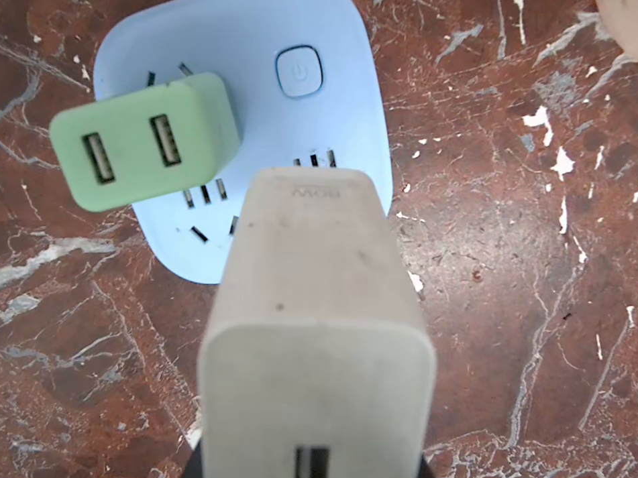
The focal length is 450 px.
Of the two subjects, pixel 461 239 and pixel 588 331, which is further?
pixel 588 331

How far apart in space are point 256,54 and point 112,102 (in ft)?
0.184

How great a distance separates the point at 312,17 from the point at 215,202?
7.1 centimetres

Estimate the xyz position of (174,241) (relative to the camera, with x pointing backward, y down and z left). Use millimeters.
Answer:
(-175, 0, 56)

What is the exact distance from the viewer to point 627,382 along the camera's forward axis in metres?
0.249

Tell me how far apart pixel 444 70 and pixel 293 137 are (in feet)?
0.240

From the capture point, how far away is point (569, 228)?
21.4 centimetres

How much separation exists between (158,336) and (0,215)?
8.6 cm

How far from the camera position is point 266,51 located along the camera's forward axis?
0.493 feet

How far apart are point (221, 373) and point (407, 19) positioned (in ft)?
0.525

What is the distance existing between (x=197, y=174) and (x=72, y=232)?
0.115 metres

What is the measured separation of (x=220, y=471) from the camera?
68 millimetres

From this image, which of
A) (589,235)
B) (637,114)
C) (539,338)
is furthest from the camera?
(539,338)

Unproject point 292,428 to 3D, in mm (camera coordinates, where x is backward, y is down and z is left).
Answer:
(-65, 24, 4)

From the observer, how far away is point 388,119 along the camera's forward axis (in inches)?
7.50

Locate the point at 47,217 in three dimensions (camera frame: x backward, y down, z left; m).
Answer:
(-0.200, -0.010, 0.119)

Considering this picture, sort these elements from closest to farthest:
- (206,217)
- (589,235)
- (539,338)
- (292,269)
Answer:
(292,269)
(206,217)
(589,235)
(539,338)

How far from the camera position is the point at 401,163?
0.198m

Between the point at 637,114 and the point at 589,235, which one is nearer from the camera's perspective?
the point at 637,114

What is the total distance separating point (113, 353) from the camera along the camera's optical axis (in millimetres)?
227

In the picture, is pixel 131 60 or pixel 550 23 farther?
pixel 550 23

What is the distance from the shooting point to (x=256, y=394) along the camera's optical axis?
0.204 ft

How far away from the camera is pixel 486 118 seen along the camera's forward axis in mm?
193
